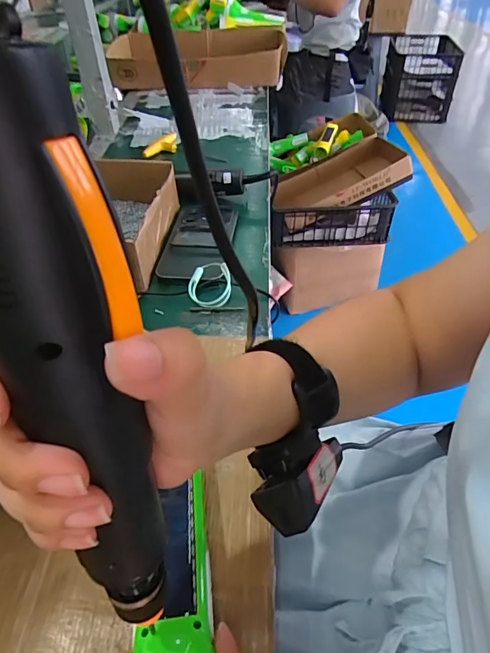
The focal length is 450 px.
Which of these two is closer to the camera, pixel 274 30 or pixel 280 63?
pixel 280 63

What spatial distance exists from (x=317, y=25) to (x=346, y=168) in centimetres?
48.8

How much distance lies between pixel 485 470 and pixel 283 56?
102.2 cm

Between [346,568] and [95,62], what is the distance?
832 mm

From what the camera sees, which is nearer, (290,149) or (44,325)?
(44,325)

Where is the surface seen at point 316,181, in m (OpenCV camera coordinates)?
(0.235, -0.479, 1.458)

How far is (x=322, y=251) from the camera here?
134.7 centimetres

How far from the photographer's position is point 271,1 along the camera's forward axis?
4.995 feet

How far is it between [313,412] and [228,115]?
79.3 cm

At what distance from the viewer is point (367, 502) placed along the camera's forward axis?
38.2 centimetres

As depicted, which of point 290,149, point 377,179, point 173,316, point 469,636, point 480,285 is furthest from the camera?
point 290,149

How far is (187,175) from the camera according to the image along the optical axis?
0.64 m

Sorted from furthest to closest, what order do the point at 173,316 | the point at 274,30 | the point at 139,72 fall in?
the point at 274,30 > the point at 139,72 > the point at 173,316

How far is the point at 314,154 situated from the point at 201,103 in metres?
0.62

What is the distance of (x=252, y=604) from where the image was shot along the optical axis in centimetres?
28.2

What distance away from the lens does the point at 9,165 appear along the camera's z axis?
105mm

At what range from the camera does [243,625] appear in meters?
0.27

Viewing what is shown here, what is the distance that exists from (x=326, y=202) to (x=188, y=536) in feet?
3.75

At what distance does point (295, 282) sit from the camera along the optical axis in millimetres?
1431

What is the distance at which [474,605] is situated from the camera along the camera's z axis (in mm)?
176

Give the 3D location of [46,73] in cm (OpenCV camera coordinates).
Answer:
(-4.8, -6.2, 10.7)

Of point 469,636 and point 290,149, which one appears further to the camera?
point 290,149

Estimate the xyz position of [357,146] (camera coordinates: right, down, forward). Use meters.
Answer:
(0.358, -0.571, 1.408)
